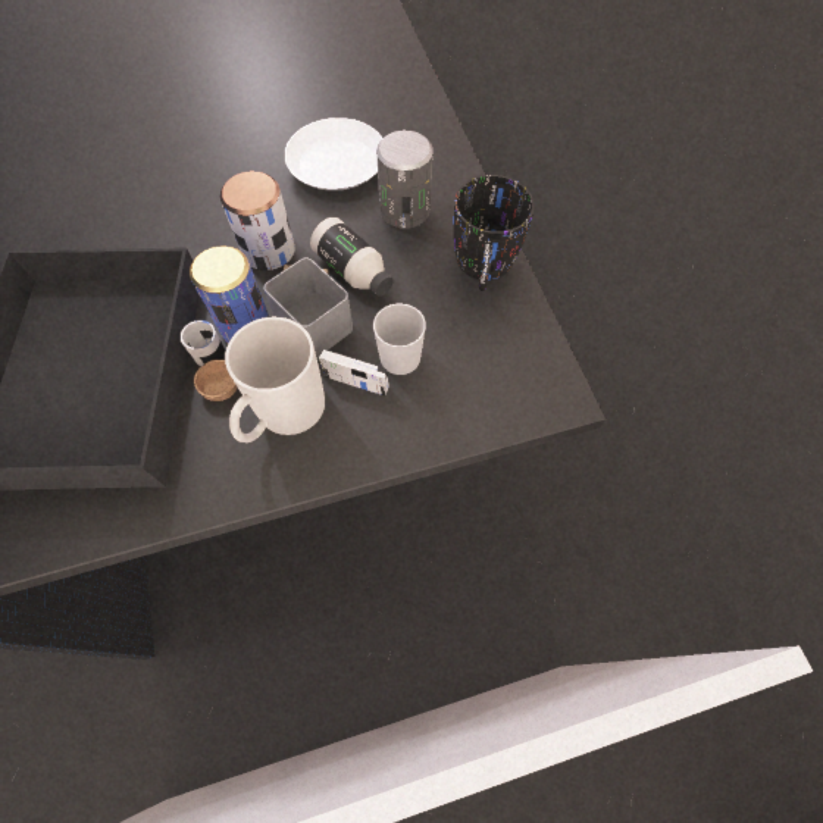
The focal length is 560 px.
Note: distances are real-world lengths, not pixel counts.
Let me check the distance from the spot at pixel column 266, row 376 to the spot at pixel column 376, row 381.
13.7 centimetres
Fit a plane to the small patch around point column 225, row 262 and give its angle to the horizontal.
0°
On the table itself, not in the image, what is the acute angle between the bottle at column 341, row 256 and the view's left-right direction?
47°
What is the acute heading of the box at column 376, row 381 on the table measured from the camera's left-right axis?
19°
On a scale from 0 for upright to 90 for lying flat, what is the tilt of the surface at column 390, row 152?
89°
